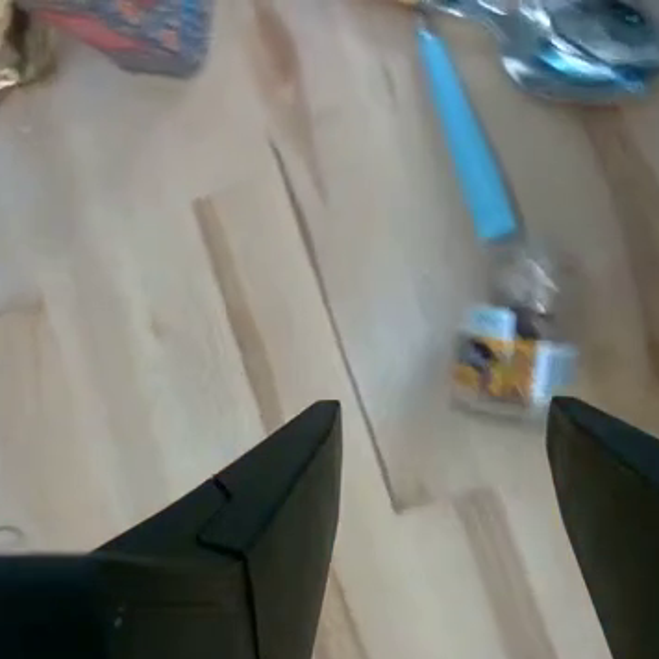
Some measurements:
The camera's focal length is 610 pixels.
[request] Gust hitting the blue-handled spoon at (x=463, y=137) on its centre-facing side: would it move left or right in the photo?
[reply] Right
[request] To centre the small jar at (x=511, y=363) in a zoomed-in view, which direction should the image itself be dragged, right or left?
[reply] Left
